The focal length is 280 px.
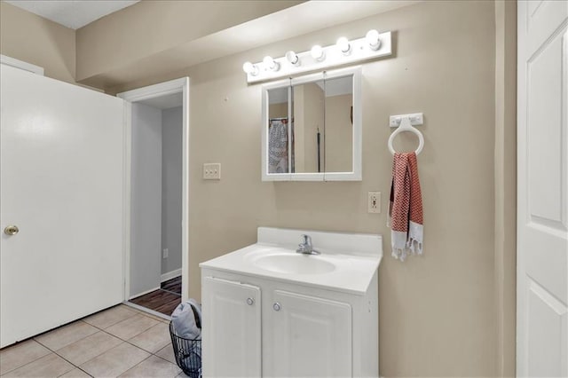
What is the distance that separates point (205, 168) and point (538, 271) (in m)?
1.88

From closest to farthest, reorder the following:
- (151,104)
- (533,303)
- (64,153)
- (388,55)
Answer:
(533,303)
(388,55)
(64,153)
(151,104)

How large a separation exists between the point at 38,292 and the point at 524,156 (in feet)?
9.74

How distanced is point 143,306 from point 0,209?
4.25 feet

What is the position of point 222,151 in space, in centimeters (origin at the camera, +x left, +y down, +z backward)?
(44, -27, -201)

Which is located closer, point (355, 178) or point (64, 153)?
point (355, 178)

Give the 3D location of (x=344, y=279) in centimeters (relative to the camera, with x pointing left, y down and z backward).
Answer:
(-25, 37, -115)

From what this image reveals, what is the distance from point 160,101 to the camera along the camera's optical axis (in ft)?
8.83

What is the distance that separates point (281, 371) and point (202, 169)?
4.68 ft

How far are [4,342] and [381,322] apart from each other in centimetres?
240

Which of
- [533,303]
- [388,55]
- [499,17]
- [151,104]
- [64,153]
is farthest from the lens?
[151,104]

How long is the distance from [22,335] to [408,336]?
8.20 ft

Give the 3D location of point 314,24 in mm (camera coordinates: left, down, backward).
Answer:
(-176, -949, -1618)

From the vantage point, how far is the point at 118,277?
2.54m

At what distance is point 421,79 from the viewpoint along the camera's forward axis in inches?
55.9

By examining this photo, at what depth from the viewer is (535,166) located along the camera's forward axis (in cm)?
98

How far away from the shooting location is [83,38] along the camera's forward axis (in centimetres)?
247

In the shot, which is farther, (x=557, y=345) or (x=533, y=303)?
(x=533, y=303)

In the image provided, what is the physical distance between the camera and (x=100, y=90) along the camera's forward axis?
2.72 meters

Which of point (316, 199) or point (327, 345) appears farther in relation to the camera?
point (316, 199)

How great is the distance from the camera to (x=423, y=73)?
1.41 meters

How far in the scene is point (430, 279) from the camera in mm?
1408

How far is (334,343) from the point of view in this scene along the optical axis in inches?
42.1
